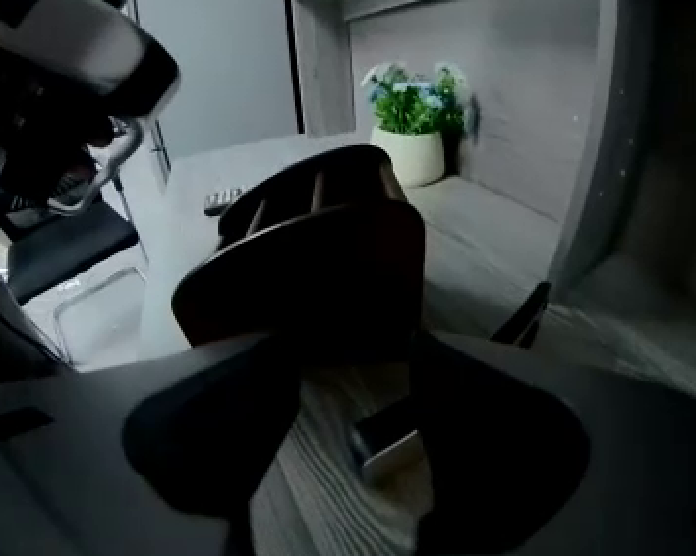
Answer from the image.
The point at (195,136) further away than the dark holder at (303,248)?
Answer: Yes.
